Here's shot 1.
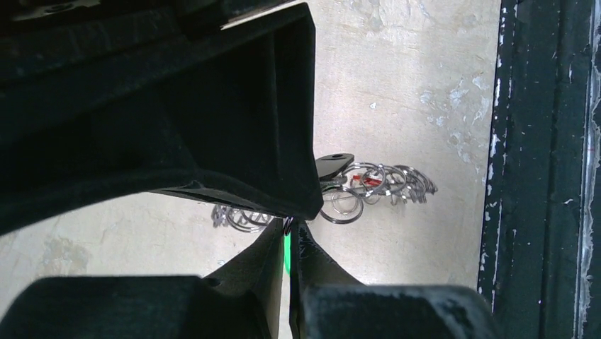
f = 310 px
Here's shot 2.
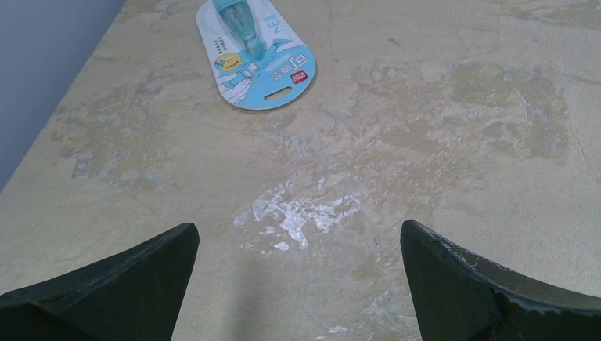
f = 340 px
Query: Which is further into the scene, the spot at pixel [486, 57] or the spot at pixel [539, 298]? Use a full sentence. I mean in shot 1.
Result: Checking the spot at pixel [486, 57] against the spot at pixel [539, 298], the farther from the camera turns out to be the spot at pixel [486, 57].
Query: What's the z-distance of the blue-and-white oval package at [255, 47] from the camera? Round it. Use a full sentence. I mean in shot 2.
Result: The depth at the blue-and-white oval package at [255, 47] is 11 inches.
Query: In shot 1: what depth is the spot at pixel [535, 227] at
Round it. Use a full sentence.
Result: Relative to the camera, the spot at pixel [535, 227] sits at a depth of 9 inches.
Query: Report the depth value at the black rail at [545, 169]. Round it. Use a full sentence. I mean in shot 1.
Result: The distance from the camera to the black rail at [545, 169] is 9 inches.
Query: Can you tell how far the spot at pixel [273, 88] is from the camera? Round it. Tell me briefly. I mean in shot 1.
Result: The spot at pixel [273, 88] sits 3 inches from the camera.
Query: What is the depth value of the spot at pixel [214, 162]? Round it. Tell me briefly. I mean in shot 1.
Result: The depth of the spot at pixel [214, 162] is 3 inches.
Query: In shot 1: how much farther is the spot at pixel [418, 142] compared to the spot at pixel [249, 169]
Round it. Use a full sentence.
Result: Measured from the camera, the spot at pixel [418, 142] sits behind the spot at pixel [249, 169] by 7 inches.
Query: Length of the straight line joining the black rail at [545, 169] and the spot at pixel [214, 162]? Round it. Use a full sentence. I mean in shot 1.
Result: The black rail at [545, 169] and the spot at pixel [214, 162] sit about 10 inches from each other.
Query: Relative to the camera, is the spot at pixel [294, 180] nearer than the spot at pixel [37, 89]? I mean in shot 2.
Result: yes
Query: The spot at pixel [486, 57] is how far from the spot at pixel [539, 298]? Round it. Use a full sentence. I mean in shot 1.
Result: The actual distance between the spot at pixel [539, 298] and the spot at pixel [486, 57] is close to 8 inches.
